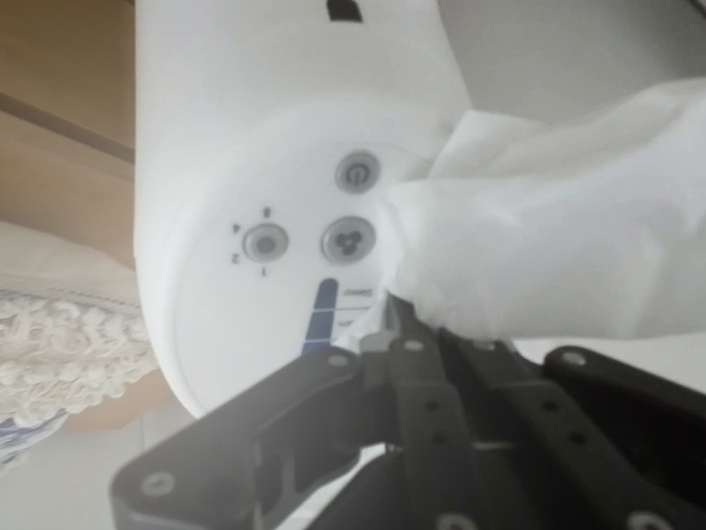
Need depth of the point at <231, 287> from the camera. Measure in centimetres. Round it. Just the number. 16
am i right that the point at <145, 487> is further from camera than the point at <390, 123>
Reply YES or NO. NO.
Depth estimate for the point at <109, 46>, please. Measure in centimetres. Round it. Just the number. 47
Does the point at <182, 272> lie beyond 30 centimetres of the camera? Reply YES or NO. NO.
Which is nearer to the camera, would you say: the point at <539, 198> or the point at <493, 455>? point at <493, 455>
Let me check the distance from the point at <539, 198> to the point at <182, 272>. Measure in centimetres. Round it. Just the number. 10
